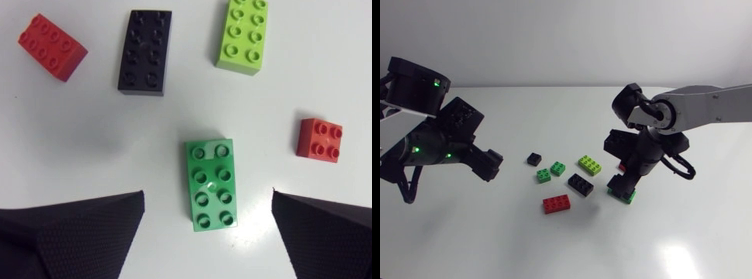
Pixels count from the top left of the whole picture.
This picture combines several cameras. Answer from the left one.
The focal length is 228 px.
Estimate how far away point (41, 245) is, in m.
0.04
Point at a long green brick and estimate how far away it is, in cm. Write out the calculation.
Location: (212, 182)
Edge pixels: (188, 186), (234, 183)
Size in pixels = √((234 - 188)² + (186 - 183)²) = 46 px
Real size ≈ 3.1 cm
Depth = focal length × real size / size in pixels = 228 × 3.1 / 46 = 15.4 cm
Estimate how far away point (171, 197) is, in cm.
16.6
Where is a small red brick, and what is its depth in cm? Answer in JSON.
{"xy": [320, 139], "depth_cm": 16.4}
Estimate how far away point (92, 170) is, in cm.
15.7
